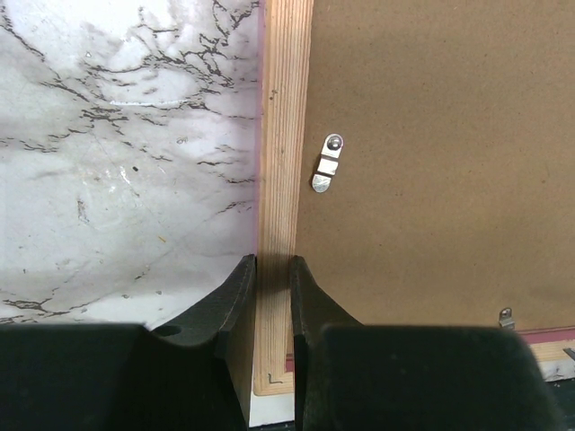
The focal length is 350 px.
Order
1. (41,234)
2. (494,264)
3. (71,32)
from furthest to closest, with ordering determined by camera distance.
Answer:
(494,264)
(41,234)
(71,32)

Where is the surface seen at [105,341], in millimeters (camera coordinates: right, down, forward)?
(-18, 12, 34)

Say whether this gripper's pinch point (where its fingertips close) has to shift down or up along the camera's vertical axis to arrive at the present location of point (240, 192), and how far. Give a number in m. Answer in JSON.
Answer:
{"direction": "up", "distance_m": 0.030}

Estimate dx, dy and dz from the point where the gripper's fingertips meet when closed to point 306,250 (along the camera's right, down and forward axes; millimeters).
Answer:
(14, -5, 6)

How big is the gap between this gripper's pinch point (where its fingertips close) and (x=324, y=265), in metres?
0.03

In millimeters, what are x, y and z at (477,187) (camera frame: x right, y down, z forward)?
(84, -15, 158)

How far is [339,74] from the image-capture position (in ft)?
0.42

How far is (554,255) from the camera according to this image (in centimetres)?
18.5

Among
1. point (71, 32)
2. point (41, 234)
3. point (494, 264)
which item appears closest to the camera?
point (71, 32)

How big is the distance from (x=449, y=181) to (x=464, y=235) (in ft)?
0.10

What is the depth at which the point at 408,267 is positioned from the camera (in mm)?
170

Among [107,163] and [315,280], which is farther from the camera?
[315,280]

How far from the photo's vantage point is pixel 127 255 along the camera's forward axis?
0.501ft

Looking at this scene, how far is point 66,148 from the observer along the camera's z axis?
13.0 cm

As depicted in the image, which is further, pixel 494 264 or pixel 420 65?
pixel 494 264

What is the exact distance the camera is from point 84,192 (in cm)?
13.8

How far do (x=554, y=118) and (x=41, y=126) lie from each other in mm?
206

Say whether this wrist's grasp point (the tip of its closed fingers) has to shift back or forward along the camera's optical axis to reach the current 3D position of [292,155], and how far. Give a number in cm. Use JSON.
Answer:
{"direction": "back", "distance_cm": 2.5}

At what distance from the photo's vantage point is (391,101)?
0.14m

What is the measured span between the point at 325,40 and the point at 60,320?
0.16m

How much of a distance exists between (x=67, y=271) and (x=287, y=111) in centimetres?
11.6

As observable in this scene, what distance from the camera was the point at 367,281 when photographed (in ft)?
0.56

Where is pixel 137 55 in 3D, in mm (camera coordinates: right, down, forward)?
(-54, -58, 123)

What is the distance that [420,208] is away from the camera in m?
0.16

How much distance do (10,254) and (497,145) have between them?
20.9 centimetres

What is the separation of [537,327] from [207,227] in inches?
7.89

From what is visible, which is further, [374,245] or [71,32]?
[374,245]
